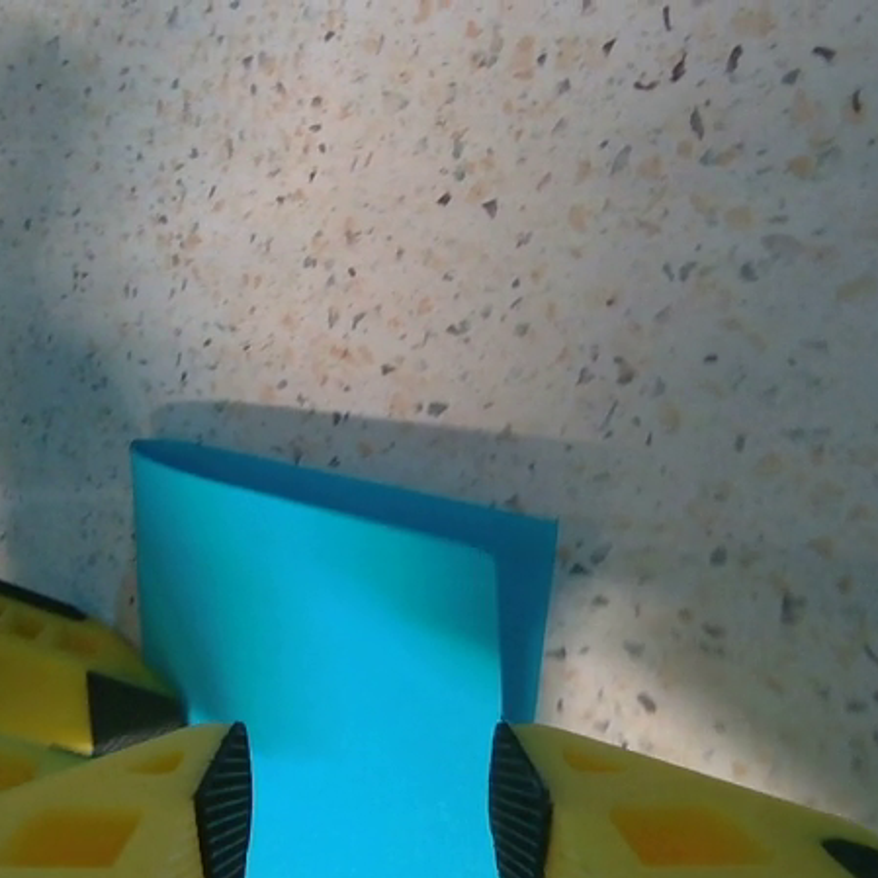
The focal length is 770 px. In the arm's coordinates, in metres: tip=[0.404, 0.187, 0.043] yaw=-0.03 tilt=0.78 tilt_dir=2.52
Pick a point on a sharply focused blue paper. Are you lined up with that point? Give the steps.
Sharply focused blue paper: pixel (349, 616)
Where the gripper would land, going straight down: (490, 697)
Error right in the image ~ -0.026 m
Error up in the image ~ 0.008 m
Image right, in the arm's axes = (cos(yaw), sin(yaw)) = (cos(-0.03), sin(-0.03)) = (1.000, -0.030)
Image up, in the arm's axes = (-sin(yaw), cos(yaw)) = (0.030, 1.000)
Move = error right * image right + error up * image up = -0.026 * (1.000, -0.030) + 0.008 * (0.030, 1.000) = (-0.026, 0.009) m
Goal = tip + move = (0.404, 0.187) + (-0.026, 0.009) = (0.378, 0.196) m
Length of the move = sqrt((-0.026)**2 + 0.009**2) = 0.028 m
Lined up (within 0.02 m)? 0.028 >= 0.02, so no
